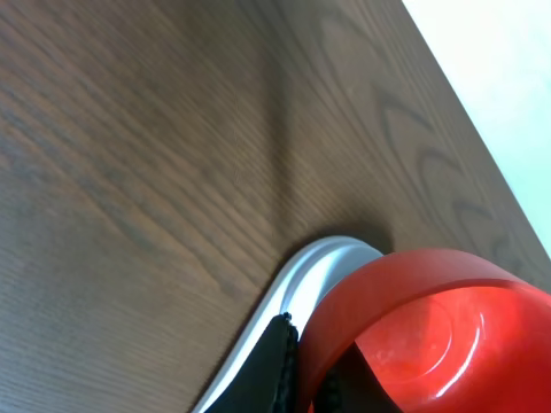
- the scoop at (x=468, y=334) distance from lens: 10.7cm
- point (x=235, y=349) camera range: 30.8cm
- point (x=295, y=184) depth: 33.9cm
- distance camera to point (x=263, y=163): 32.0cm
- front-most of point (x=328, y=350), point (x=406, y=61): Point (x=328, y=350)
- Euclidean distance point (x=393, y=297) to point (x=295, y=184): 26.8cm
